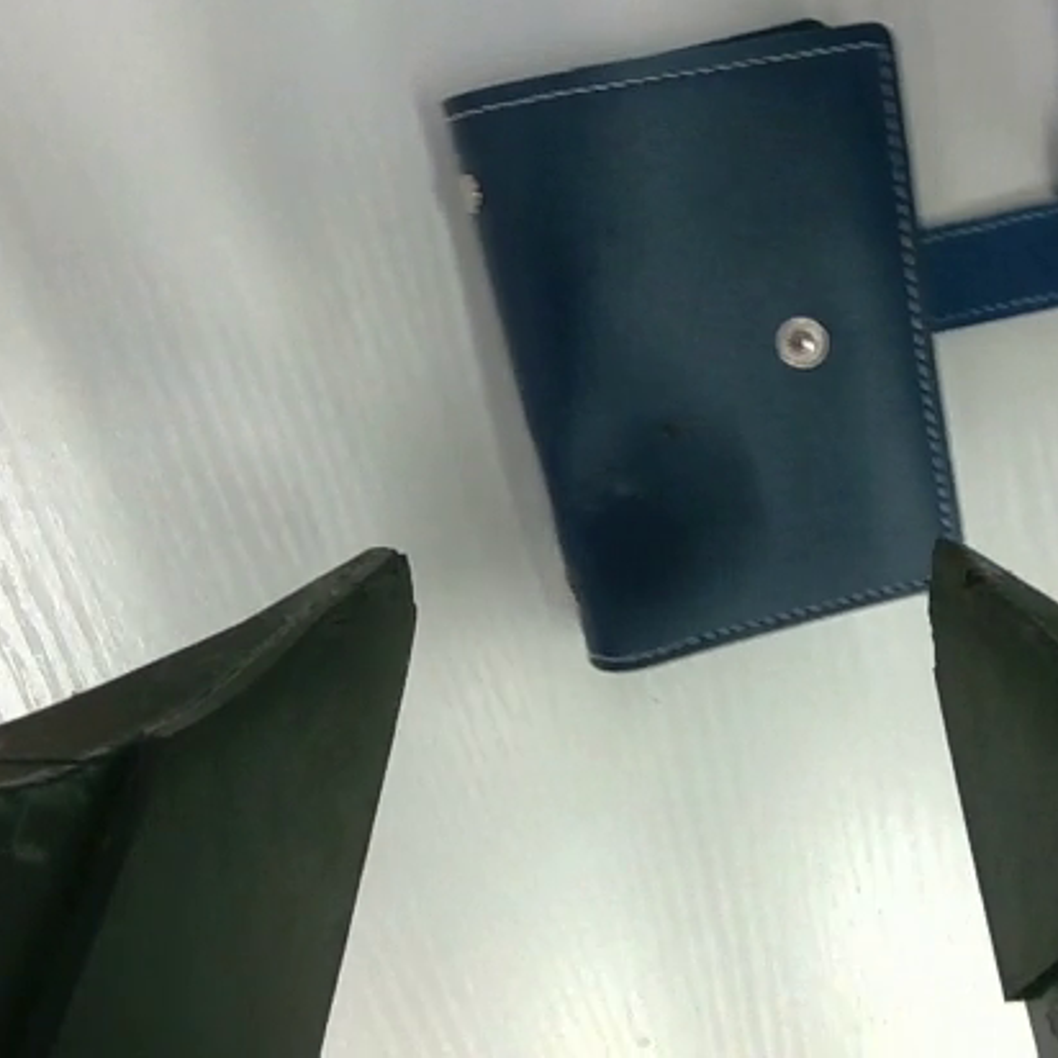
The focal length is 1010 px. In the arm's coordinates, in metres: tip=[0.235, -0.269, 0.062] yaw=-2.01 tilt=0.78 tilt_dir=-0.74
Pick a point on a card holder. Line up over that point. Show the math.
Card holder: at (707, 247)
Spot straight below the gripper: (622, 529)
Gap right in the image ≈ 0.016 m
Gap up in the image ≈ 0.049 m
Image right, in the arm's axes = (cos(yaw), sin(yaw)) = (cos(-2.01), sin(-2.01)) = (-0.425, -0.905)
Image up, in the arm's axes = (-sin(yaw), cos(yaw)) = (0.905, -0.425)
Move = gap right * image right + gap up * image up = 0.016 * (-0.425, -0.905) + 0.049 * (0.905, -0.425) = (0.038, -0.035) m
Goal = tip + move = (0.235, -0.269) + (0.038, -0.035) = (0.273, -0.304) m
Length of the move = sqrt(0.038^2 + (-0.035)^2) = 0.052 m
Lined up already (within 0.02 m)? 0.052 >= 0.02, so no
